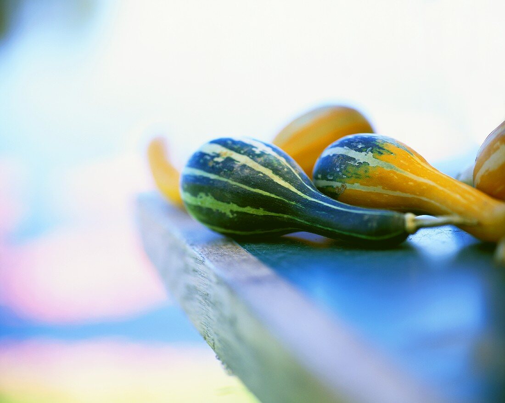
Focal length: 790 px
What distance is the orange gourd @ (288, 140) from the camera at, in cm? 59.0 centimeters.
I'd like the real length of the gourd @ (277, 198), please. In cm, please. 16.2 centimeters.
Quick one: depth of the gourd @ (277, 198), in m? 0.453 meters.
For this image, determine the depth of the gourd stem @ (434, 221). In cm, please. 39.3 centimeters.
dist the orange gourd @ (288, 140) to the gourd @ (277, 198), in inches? 5.7 inches.
